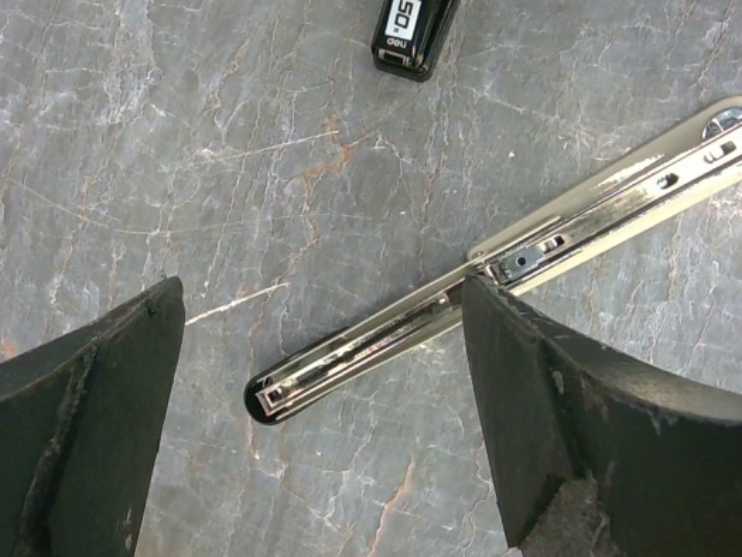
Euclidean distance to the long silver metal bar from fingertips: 21.8 centimeters
